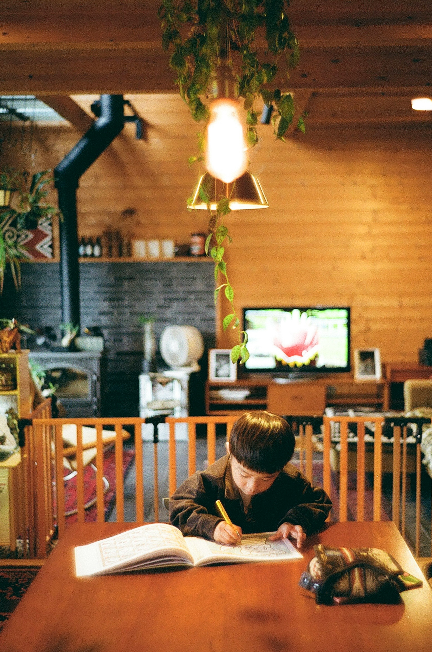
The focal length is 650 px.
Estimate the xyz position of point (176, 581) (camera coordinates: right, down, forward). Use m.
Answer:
(-0.10, 0.67, 1.71)

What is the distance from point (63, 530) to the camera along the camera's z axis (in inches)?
137

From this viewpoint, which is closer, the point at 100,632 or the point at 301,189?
the point at 100,632

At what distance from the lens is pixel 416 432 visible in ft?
11.1

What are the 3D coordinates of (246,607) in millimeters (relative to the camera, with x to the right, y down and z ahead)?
(73, 680, 1572)

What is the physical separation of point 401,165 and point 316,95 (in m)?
1.67

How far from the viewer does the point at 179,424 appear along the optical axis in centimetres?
645

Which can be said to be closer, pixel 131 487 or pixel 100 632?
pixel 100 632

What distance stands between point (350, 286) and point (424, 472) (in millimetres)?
2357

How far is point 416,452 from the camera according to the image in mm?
4202

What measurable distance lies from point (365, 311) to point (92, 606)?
5.65 m

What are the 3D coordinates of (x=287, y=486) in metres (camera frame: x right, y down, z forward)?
(0.24, 0.54, 2.17)

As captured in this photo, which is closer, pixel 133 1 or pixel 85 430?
pixel 133 1

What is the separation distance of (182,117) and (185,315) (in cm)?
206

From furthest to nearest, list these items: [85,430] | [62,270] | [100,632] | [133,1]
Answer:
1. [62,270]
2. [85,430]
3. [133,1]
4. [100,632]

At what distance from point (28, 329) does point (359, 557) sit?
13.0 ft

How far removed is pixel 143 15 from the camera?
3375mm

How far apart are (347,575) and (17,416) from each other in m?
2.73

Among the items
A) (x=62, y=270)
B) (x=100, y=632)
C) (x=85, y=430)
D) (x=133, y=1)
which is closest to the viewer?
(x=100, y=632)

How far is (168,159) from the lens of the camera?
6.79m

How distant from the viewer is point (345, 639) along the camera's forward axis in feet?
4.68

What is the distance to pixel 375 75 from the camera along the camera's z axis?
14.8 ft

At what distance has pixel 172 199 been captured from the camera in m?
6.87
